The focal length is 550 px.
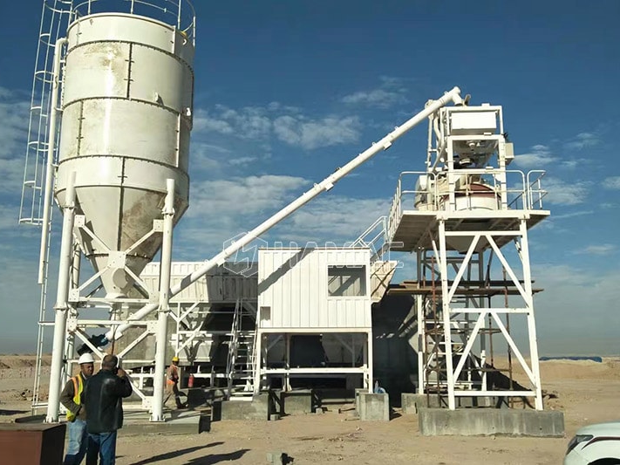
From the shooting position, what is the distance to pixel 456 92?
2212cm

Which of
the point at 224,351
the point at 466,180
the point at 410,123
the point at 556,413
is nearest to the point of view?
the point at 556,413

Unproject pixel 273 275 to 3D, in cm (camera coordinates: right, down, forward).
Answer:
(-144, 169, 2190)

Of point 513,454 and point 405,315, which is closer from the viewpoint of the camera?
point 513,454

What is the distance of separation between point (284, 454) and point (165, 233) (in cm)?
783

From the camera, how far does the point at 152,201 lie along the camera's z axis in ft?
57.4

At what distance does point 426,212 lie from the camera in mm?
18104

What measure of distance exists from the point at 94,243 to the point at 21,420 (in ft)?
18.0

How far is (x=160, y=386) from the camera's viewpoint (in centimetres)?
1626

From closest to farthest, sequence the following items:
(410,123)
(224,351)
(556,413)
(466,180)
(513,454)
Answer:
(513,454) < (556,413) < (466,180) < (410,123) < (224,351)

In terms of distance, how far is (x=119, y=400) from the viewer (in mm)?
8970

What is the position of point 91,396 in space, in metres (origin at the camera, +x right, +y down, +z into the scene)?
(-3.42, 2.58, 8.72)

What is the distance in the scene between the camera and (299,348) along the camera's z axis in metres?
28.5

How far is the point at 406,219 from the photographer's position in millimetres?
18607

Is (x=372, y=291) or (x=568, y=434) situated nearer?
(x=568, y=434)

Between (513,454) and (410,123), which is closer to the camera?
(513,454)

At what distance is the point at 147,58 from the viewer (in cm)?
1772

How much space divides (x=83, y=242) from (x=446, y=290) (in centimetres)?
1164

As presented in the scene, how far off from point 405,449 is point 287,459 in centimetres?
361

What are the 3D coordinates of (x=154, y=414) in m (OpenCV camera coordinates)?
(-4.50, 5.29, 16.09)

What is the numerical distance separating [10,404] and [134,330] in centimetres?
642

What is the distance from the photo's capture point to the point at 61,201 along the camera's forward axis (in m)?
17.9

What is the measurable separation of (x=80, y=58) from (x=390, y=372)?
59.8 ft
